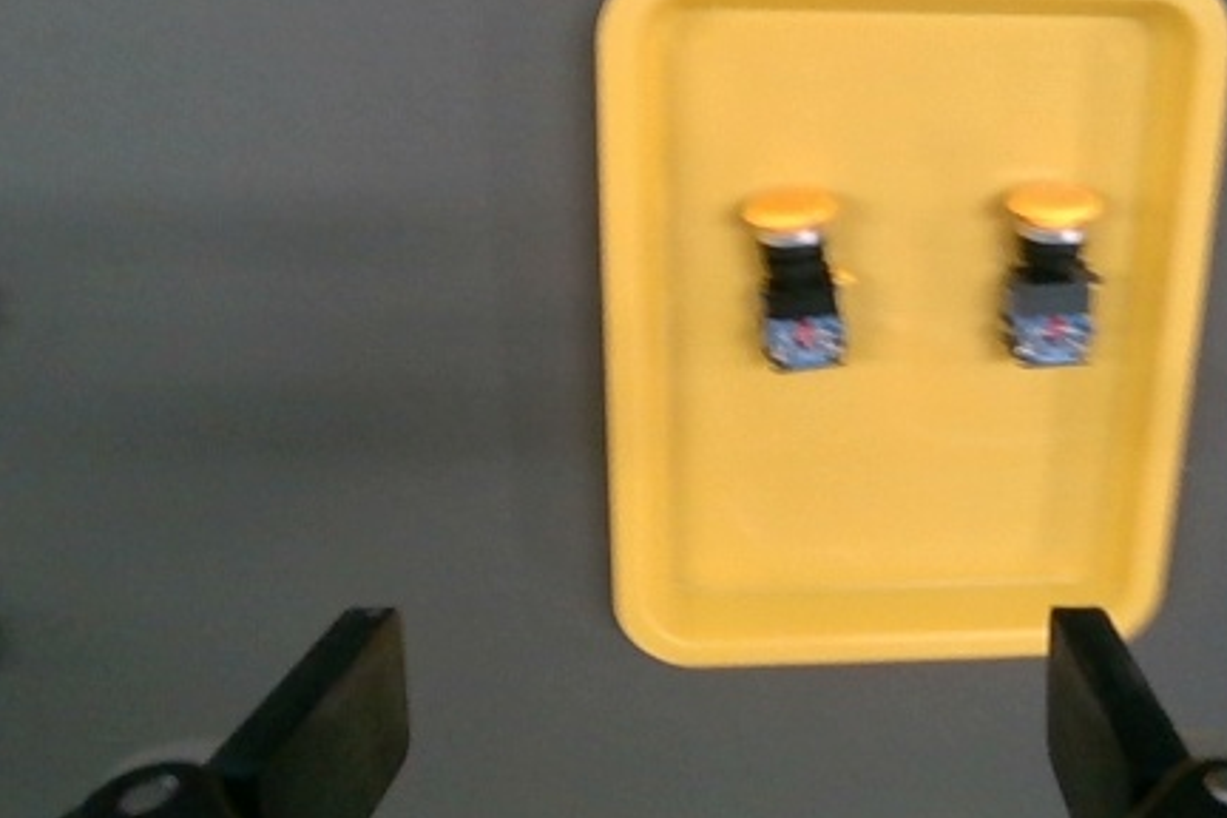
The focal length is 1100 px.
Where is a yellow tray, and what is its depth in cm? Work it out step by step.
Pixel: (913, 75)
Edges: (603, 309), (1205, 309)
Span in the image = 1205 − 603 = 602 px
Actual span ≈ 27.4 cm
Distance from the camera = focal length × actual span ÷ span in the image = 1100 × 27.4 ÷ 602 = 50.1 cm
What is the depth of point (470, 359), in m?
0.515
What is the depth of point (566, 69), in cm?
48.0
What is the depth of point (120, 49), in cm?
46.5
